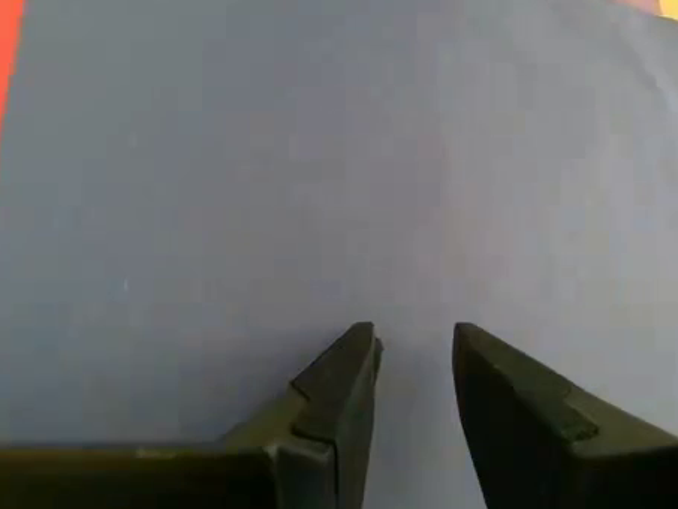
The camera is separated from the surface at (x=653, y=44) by 181 millimeters.
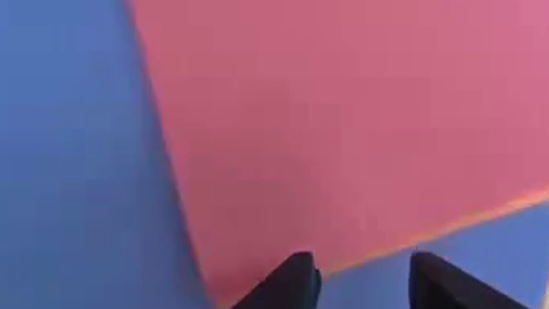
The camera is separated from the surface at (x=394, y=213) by 117 millimeters.
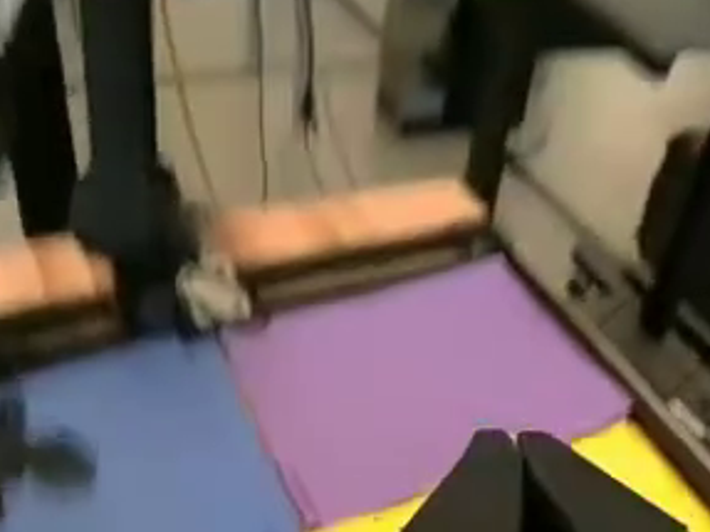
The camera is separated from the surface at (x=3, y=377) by 706 millimeters.
